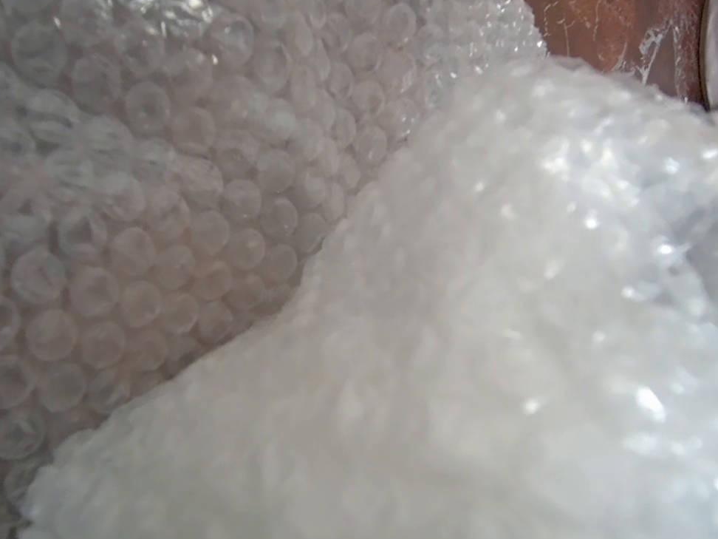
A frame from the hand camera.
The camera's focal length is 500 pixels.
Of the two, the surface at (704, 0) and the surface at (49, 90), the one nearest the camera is the surface at (49, 90).
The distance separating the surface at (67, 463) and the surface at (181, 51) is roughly 0.082 m.
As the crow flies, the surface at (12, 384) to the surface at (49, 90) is 0.051 m.
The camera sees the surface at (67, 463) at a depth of 0.089 m.
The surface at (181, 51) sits 0.101 m from the camera.
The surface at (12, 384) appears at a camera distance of 0.084 m.
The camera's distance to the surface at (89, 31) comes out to 0.089 m.
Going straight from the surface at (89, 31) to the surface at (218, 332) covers 0.063 m.
